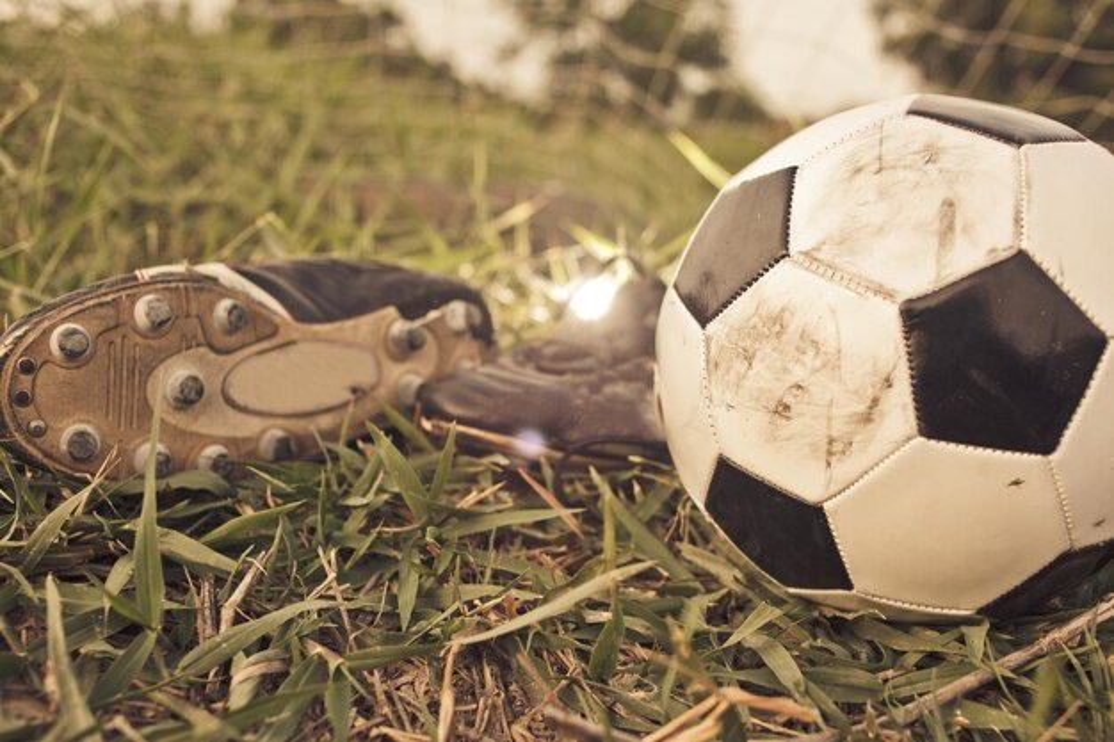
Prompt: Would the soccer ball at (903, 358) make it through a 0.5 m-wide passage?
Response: Yes.

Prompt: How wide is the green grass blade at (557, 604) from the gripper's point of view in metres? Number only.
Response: 0.006

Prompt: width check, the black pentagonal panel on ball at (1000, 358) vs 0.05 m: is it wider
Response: Yes.

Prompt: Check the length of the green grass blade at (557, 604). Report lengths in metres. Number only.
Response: 0.087

